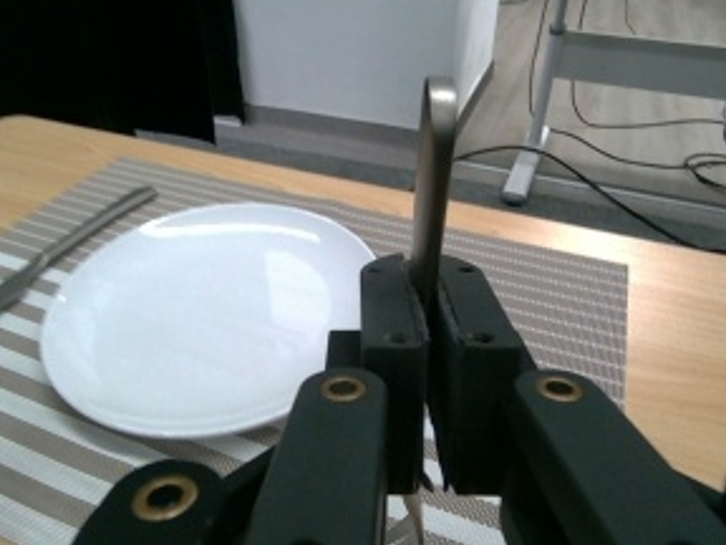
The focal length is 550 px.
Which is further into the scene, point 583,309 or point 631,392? Point 583,309.
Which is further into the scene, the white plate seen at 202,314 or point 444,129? The white plate seen at 202,314.
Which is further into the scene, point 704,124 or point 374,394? Point 704,124.
